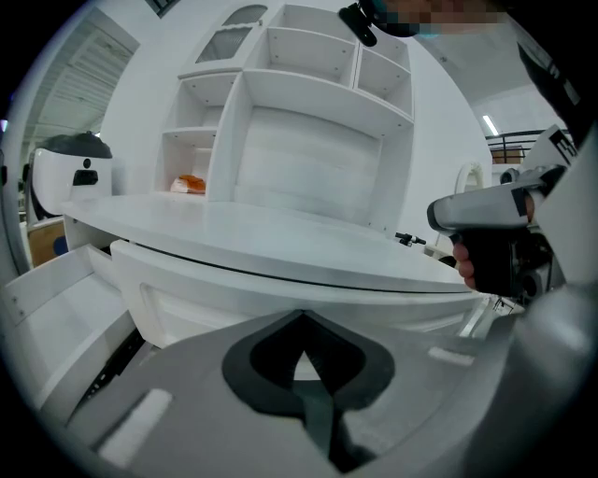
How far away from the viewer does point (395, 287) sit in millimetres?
121

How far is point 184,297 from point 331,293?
130 mm

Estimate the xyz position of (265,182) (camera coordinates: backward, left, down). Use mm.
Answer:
(-609, 158, -266)

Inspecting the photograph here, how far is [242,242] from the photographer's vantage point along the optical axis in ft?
0.402

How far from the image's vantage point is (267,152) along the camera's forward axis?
0.575m

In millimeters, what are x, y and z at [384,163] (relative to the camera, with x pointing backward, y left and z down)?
(-568, -402, -368)

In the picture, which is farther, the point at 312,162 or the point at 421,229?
the point at 421,229

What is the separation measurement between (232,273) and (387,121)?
743 millimetres

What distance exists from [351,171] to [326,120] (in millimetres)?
278

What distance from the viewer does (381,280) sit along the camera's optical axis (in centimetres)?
11.9

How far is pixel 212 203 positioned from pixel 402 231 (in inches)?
36.82

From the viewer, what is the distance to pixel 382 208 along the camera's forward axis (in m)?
0.566

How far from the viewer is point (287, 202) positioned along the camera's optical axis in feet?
2.066

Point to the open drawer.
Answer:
[56, 308]

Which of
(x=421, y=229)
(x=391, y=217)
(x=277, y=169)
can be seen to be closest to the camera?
(x=391, y=217)

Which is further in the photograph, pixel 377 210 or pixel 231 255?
pixel 377 210

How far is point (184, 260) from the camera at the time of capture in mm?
102

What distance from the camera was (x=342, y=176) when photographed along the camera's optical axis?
2.065ft
